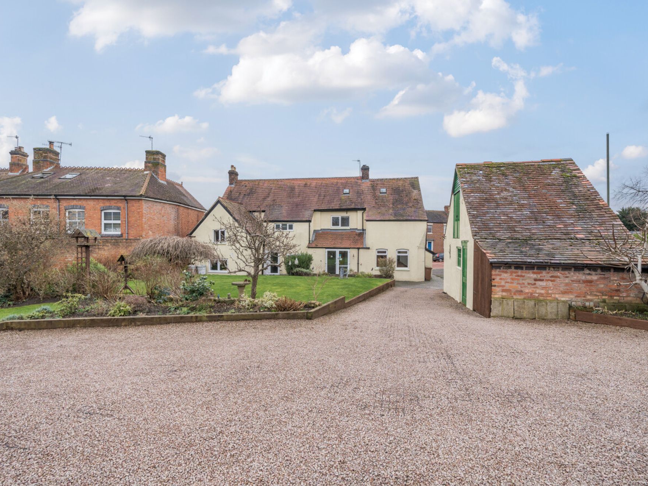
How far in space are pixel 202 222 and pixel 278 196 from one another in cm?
669

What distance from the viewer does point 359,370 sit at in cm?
571

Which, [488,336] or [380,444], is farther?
[488,336]

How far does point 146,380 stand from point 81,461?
1.98m

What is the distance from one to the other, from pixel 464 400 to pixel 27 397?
5.73 m

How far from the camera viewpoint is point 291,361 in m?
6.15

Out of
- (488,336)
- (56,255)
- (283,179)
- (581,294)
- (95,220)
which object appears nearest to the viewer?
(488,336)

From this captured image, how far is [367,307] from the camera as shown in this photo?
12.3 m

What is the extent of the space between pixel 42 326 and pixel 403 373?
859 cm

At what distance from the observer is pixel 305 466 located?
10.7 feet

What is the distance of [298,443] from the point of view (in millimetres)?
3627

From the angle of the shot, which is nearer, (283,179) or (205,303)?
(205,303)

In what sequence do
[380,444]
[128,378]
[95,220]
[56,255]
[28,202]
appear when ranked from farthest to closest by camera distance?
[95,220] → [28,202] → [56,255] → [128,378] → [380,444]

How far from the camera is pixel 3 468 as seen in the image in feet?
10.9

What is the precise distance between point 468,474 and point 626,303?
9.50m

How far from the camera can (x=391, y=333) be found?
27.0ft

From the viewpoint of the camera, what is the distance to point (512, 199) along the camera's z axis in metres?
12.8

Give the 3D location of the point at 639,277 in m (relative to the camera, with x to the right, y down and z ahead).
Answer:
(7.72, 0.85, 8.65)

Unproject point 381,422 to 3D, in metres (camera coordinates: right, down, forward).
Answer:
(0.65, 2.03, 4.03)

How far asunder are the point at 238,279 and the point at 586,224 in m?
16.7

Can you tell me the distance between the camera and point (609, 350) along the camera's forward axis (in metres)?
6.89

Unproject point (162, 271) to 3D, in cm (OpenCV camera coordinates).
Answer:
(-589, 103, 1318)

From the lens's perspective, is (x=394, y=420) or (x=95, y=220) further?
(x=95, y=220)
